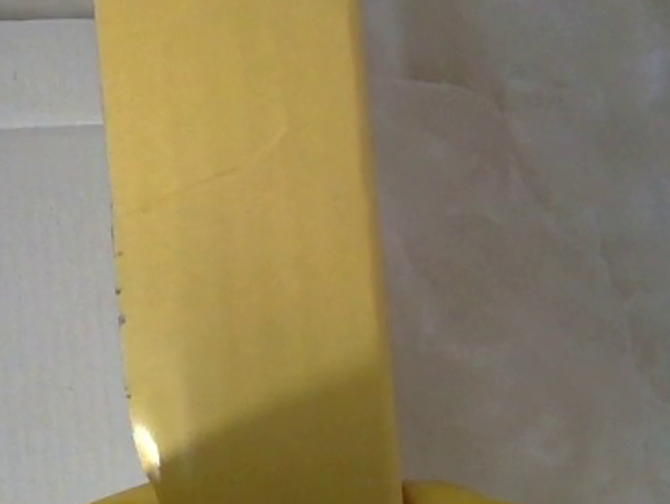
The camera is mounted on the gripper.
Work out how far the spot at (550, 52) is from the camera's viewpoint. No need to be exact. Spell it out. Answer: Two hundred twenty-three millimetres
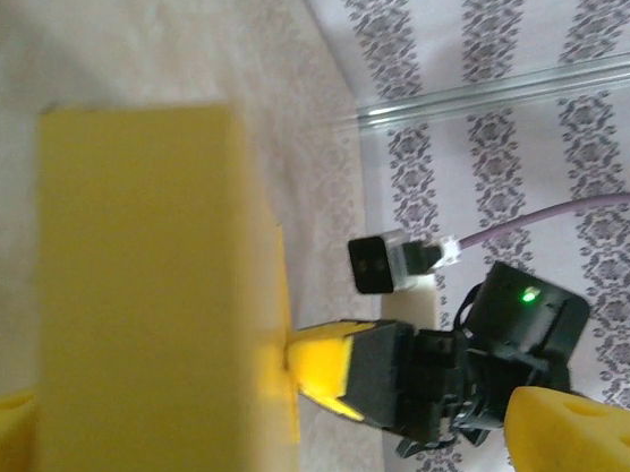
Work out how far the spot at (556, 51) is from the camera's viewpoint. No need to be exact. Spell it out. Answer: Six hundred sixty-two millimetres
